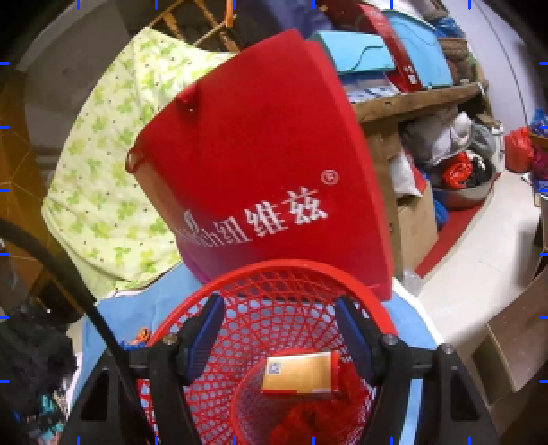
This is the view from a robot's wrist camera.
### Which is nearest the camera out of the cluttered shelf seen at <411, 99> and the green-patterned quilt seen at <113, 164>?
The cluttered shelf.

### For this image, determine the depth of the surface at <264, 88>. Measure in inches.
4.7 inches.

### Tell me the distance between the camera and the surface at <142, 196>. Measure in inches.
34.4 inches.

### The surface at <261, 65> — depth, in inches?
4.3 inches.

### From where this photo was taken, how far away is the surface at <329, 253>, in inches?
8.1 inches.

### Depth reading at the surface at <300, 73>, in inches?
4.3 inches.

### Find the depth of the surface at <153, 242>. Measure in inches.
33.8 inches.

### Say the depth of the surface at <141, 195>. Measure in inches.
34.3 inches.

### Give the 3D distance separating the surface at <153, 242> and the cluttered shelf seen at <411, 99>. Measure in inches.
43.0 inches.

